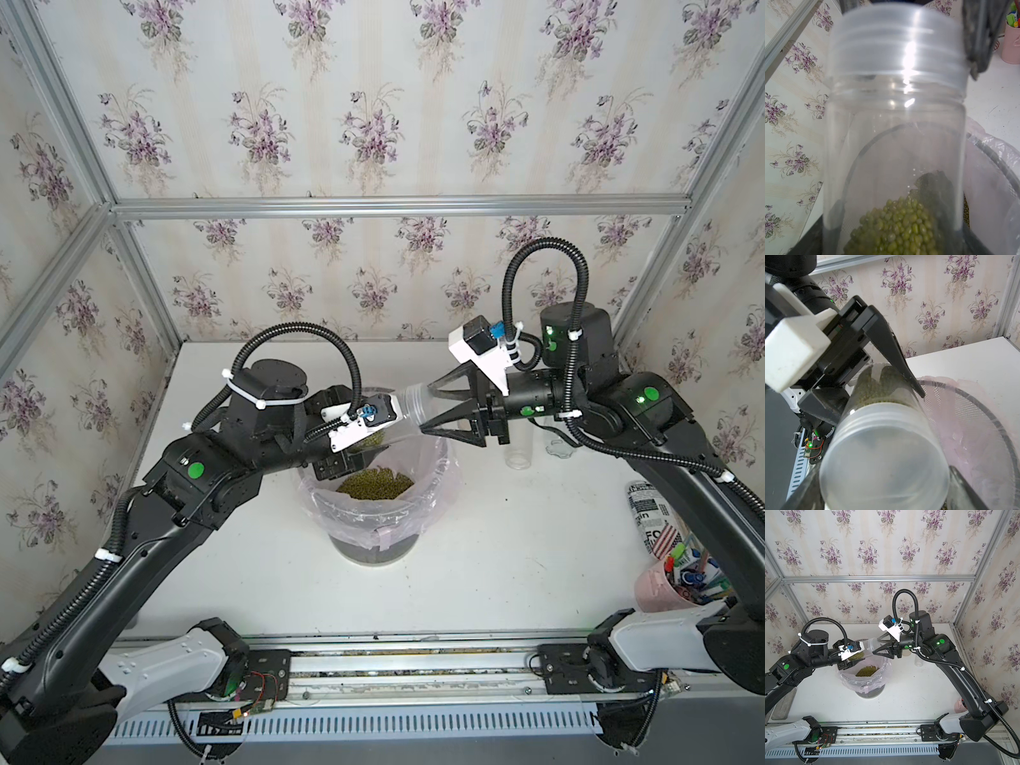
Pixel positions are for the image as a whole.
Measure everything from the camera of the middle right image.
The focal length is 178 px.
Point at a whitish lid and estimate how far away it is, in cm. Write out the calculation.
Position in the image: (885, 464)
Edges: (821, 466), (948, 469)
Span in pixels = √((948 - 821)² + (469 - 466)²) = 127 px
Physical span ≈ 6.0 cm
Depth = focal length × physical span / span in pixels = 178 × 6.0 / 127 = 8.4 cm
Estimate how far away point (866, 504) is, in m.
0.09
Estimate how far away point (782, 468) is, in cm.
52.6
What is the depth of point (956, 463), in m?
0.34
